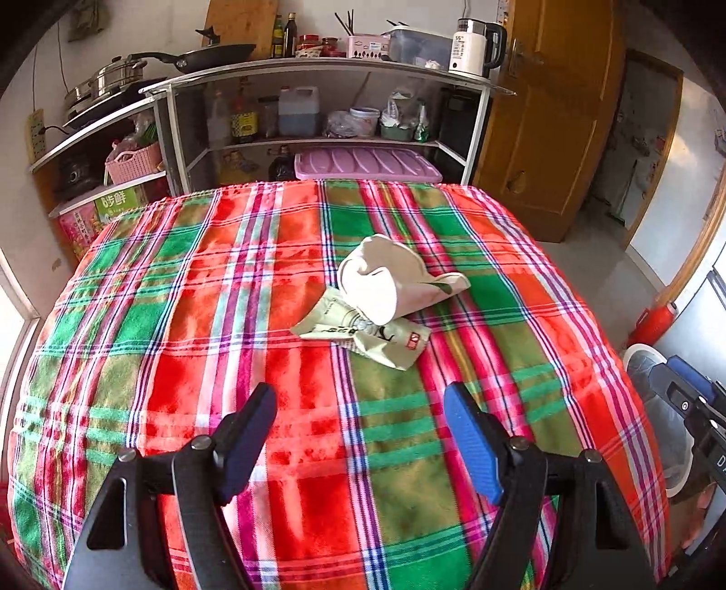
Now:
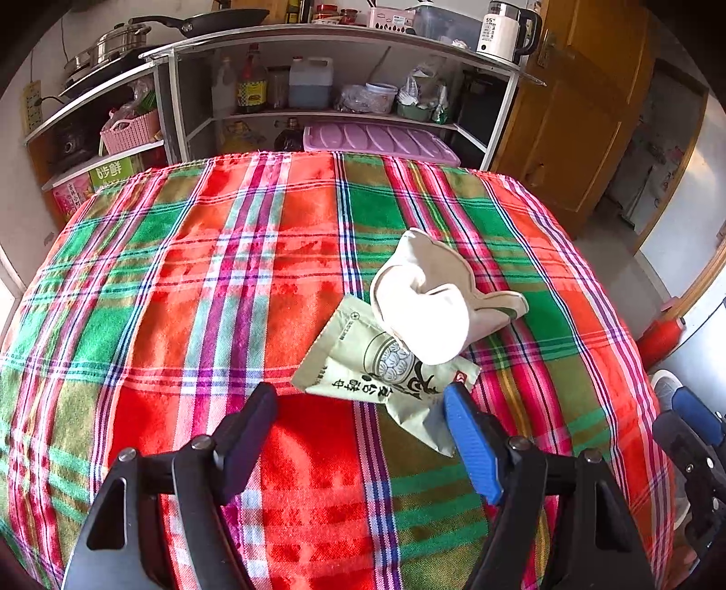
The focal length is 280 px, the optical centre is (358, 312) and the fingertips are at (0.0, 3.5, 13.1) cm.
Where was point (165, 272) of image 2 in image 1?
[191, 276]
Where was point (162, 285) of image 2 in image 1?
[189, 285]
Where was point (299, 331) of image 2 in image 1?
[293, 306]
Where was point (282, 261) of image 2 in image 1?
[280, 264]
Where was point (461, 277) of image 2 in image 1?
[412, 266]
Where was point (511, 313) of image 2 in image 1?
[443, 286]
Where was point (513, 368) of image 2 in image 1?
[458, 330]
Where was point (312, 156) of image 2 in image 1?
[300, 184]
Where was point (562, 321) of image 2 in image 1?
[509, 296]
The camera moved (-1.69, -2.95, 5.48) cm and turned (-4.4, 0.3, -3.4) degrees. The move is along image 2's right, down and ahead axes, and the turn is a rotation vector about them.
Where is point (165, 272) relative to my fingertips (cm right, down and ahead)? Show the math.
Match in image 1: (191, 276)
Lens distortion: too large to triangulate
Depth by eye ≈ 14.8 cm
Right of the camera ≈ -12.5 cm
Down from the camera ≈ -2.6 cm
From the fingertips = (right, down, depth) − fingertips = (-12.5, -2.6, 14.8) − (0.0, 3.5, 13.1) = (-12.5, -6.1, 1.7) cm
Would closing now pinch that exact spot? no
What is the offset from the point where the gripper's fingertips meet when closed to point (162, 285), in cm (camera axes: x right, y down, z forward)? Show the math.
Match in image 1: (189, 285)
Lens distortion: too large to triangulate
Depth by eye ≈ 14.2 cm
Right of the camera ≈ -12.2 cm
Down from the camera ≈ -1.7 cm
From the fingertips = (right, down, depth) − fingertips = (-12.2, -1.7, 14.2) − (0.0, 3.5, 13.1) = (-12.2, -5.2, 1.1) cm
Would closing now pinch that exact spot? no
